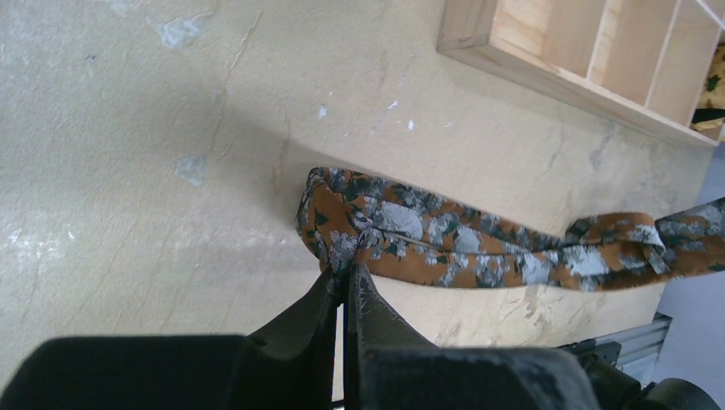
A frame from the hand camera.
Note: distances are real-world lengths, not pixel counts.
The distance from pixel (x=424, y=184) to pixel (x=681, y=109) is 34 cm.
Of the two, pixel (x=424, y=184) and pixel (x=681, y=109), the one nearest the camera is pixel (x=424, y=184).
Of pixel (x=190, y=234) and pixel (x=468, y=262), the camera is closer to pixel (x=190, y=234).
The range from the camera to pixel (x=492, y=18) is 22 cm.
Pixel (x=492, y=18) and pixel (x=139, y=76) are 20 cm apart.
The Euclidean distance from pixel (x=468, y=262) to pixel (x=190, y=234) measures 22 cm.
